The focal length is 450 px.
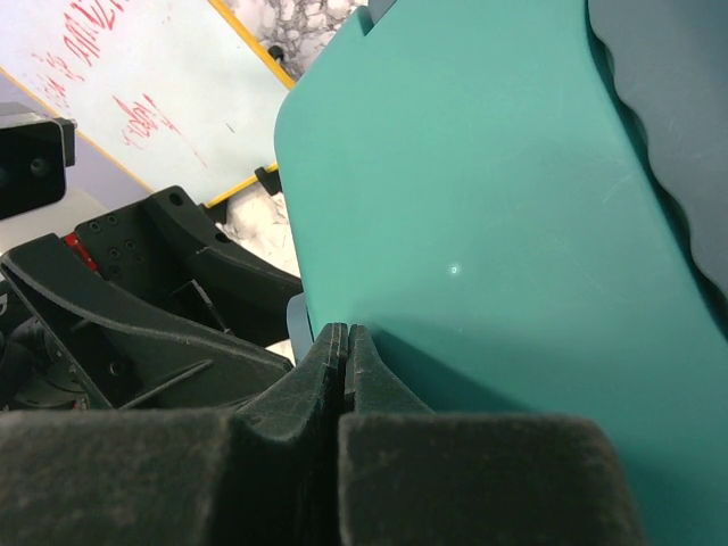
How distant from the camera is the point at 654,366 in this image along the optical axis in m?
0.09

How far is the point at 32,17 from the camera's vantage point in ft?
1.34

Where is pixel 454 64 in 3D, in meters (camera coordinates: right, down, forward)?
(0.024, -0.058, 0.121)

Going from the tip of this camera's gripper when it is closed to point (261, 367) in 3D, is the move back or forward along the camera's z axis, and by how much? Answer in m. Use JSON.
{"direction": "forward", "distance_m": 0.021}

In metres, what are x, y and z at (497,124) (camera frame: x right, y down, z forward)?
(0.033, -0.038, 0.112)

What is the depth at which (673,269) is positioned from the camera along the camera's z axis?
0.09 m

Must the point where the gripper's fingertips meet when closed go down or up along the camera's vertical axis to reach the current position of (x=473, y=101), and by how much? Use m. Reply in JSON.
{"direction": "up", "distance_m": 0.065}

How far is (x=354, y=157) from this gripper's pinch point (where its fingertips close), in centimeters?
6.0

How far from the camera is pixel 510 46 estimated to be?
0.11 m

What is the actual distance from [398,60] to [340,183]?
4.5 cm

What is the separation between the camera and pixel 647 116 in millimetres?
87

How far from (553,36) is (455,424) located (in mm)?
101

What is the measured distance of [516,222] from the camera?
0.11 metres

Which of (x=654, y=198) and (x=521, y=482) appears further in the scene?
(x=654, y=198)

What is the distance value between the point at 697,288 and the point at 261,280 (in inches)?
7.16

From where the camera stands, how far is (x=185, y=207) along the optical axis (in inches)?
9.31

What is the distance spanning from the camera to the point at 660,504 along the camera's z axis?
0.09m

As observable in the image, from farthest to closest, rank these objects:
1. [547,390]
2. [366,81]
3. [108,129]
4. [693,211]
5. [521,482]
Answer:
[108,129], [366,81], [547,390], [693,211], [521,482]

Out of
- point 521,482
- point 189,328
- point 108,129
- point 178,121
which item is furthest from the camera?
point 108,129

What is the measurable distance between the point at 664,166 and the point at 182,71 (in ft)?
1.33

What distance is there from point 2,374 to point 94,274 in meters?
0.11

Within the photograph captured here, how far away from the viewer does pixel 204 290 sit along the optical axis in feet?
0.78

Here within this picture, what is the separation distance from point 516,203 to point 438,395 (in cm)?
5.7

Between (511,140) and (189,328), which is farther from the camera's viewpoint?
(189,328)

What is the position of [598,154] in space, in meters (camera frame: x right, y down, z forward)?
(0.049, -0.026, 0.094)

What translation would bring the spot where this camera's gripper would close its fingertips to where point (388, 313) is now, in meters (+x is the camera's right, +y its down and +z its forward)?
(0.012, -0.008, -0.007)
